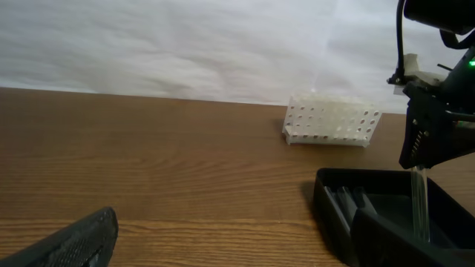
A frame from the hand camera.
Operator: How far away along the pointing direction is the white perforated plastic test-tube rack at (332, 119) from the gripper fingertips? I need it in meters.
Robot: About 0.374 meters.
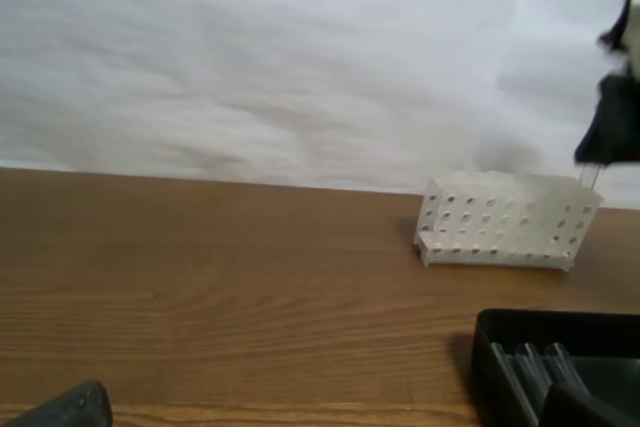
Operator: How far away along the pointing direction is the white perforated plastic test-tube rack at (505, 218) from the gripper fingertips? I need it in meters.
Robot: About 0.374 meters.
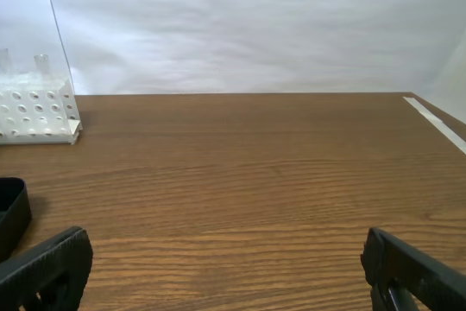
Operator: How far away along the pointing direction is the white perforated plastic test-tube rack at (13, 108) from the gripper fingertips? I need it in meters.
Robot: About 0.280 meters.
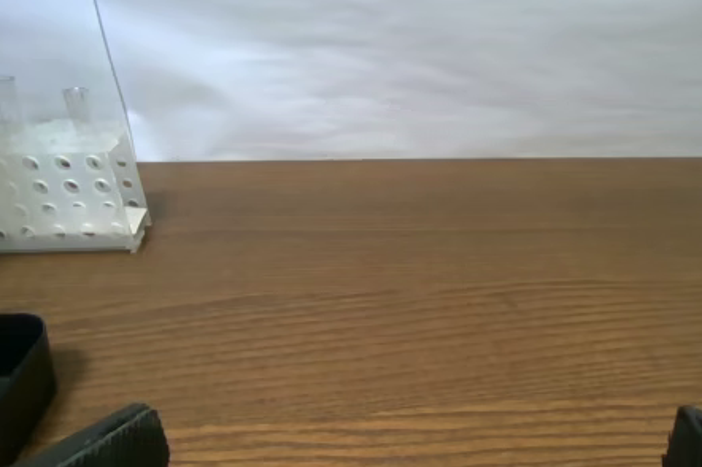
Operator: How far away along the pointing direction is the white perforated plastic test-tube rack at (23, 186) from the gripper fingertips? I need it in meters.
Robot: About 0.280 meters.
